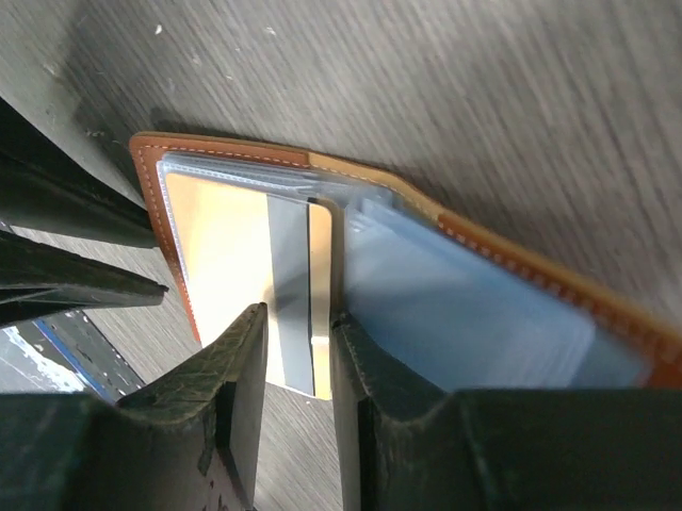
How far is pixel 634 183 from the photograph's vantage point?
0.321 ft

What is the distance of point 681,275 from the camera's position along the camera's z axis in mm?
104

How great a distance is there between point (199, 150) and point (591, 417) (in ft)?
0.400

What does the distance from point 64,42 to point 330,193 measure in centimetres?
10.2

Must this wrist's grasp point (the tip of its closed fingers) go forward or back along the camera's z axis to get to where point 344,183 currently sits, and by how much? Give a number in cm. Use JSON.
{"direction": "back", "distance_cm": 2.6}

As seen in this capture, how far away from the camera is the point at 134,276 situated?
14.9 cm

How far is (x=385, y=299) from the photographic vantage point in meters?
0.131

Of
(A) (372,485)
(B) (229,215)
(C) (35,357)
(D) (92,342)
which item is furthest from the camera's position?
(C) (35,357)

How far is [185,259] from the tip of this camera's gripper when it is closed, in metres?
0.042

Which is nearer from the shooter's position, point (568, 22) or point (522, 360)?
point (568, 22)

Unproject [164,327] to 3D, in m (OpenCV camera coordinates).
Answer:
(-0.086, 0.035, 0.219)

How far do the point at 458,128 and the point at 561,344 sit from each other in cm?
5.4

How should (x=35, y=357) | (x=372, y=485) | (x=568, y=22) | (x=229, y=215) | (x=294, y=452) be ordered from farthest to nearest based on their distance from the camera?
(x=35, y=357), (x=294, y=452), (x=229, y=215), (x=568, y=22), (x=372, y=485)

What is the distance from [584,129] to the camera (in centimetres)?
9.6

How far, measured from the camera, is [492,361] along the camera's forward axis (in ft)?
0.390

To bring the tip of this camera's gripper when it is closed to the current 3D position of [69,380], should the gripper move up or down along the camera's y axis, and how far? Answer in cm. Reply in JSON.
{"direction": "down", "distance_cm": 7.1}

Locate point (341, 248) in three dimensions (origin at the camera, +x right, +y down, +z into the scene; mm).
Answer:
(0, -2, 128)

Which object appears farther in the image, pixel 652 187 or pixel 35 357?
pixel 35 357

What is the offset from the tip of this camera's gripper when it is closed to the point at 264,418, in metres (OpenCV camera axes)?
(-0.024, 0.062, 0.078)

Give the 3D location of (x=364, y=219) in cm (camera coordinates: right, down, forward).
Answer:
(0.6, -0.9, 12.3)

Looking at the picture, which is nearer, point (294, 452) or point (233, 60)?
point (233, 60)

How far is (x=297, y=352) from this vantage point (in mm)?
157

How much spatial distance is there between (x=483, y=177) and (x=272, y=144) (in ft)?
0.189

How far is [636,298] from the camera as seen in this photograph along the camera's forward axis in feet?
0.366

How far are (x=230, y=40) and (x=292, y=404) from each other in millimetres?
152

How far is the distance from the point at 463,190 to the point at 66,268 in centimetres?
11.1

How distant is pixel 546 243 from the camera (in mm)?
113
